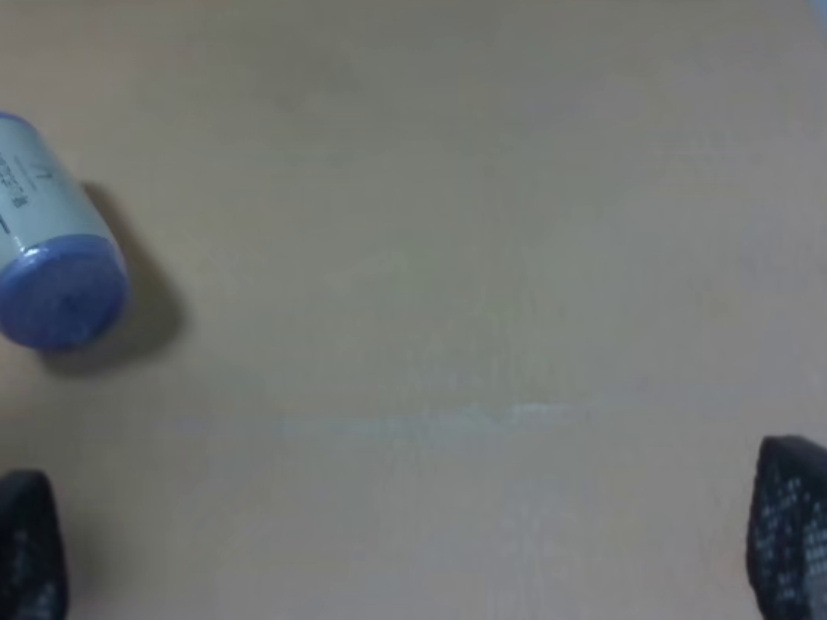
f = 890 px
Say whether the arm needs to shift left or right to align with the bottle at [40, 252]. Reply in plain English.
That's left.
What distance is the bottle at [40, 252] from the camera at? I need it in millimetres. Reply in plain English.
Somewhere near 396 mm.
